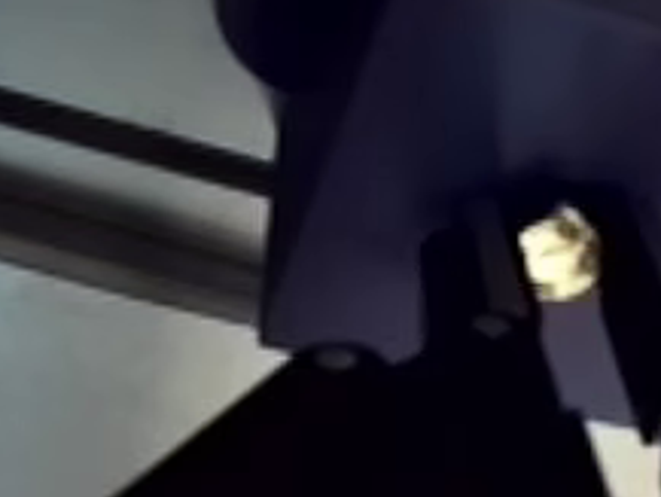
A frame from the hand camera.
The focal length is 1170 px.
Q: What distance is the dark blue-grey block at 546,80 from the camera at? Roughly is fine. Tell me briefly.
A: The camera is 16 centimetres from the dark blue-grey block at 546,80.
Q: What's farther from the viewpoint: the spot at 260,108 or the spot at 494,166? Tell me briefly.
A: I think the spot at 260,108.
Q: What's the distance to the spot at 56,141 from the camera position? Roughly is fine. Tell me briefly.
A: Looks like 26 centimetres.
Q: What distance separates the dark blue-grey block at 546,80 from the spot at 574,318? Roughly is fine. Tell me briefly.
A: Best guess: 4 centimetres.
Q: I'd like to know the distance between the spot at 494,166 and the spot at 583,77. Roughly is fine. Tell me briefly.
A: Best guess: 2 centimetres.
